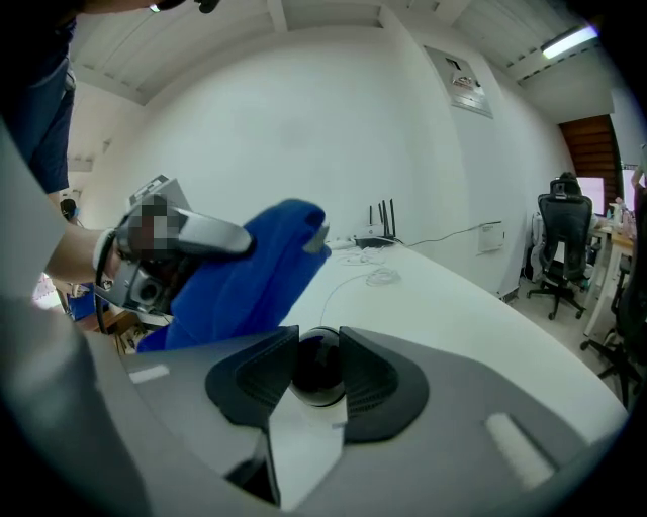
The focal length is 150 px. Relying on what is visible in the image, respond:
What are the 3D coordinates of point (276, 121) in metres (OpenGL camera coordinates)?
(-0.289, 0.854, -0.780)

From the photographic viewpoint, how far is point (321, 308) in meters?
0.343

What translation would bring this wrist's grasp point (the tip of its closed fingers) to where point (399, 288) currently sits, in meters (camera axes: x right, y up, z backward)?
(0.205, -0.034, -0.249)

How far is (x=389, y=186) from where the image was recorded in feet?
2.913

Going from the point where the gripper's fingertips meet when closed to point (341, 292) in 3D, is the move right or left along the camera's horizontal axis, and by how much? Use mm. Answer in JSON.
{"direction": "right", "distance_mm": 60}

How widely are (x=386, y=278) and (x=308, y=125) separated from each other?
990mm

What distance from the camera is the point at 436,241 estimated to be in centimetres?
79.2

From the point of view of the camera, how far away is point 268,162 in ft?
2.797

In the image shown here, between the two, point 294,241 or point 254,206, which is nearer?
point 294,241

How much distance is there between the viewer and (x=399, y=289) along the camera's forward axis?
0.351 m

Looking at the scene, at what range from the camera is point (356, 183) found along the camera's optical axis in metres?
0.889

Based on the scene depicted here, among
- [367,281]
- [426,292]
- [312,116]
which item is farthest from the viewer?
[312,116]

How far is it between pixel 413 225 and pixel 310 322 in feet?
3.220

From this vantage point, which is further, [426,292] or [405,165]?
[405,165]

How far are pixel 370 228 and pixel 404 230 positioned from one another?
0.384m

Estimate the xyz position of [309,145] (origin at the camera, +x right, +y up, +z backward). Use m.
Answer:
(-0.071, 0.669, -0.827)

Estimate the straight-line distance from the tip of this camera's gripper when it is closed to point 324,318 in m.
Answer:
0.217

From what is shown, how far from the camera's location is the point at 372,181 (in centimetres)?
88.3

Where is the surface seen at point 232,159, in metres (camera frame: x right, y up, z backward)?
(-0.599, 0.638, -0.841)

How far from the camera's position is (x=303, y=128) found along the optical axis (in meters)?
0.796

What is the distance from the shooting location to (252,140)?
2.663 ft

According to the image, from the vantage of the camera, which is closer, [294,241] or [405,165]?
[294,241]

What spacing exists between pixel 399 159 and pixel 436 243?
59.0 cm

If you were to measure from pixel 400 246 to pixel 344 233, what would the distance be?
384 millimetres

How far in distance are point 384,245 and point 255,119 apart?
114.0 centimetres

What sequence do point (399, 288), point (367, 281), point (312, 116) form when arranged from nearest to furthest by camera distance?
point (399, 288) < point (367, 281) < point (312, 116)

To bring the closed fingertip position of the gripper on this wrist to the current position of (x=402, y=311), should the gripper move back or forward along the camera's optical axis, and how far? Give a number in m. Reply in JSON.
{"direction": "forward", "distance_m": 0.166}
